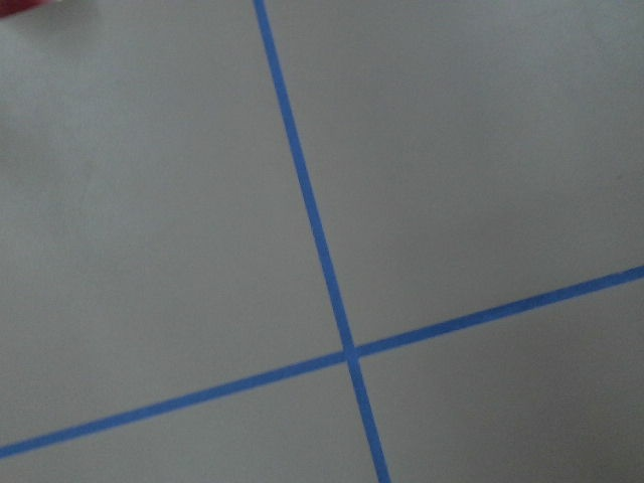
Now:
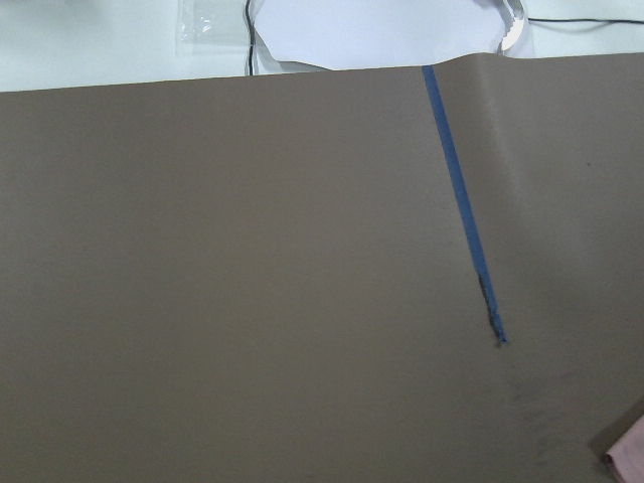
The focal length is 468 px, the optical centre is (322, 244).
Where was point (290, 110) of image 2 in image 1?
out of view
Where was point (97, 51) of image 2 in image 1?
out of view
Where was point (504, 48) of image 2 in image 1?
out of view
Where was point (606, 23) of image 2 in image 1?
out of view
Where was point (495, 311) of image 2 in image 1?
out of view
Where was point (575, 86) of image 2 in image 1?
out of view
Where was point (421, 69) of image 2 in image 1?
out of view
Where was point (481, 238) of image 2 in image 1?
out of view
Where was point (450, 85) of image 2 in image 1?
out of view
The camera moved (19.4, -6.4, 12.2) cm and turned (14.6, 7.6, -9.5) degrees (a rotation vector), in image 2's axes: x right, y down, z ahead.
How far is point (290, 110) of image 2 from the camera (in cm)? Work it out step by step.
In image 1: out of view, so can't triangulate
Depth: about 40.3 cm
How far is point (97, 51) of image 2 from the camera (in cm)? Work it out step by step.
In image 1: out of view, so can't triangulate
Depth: about 53.3 cm
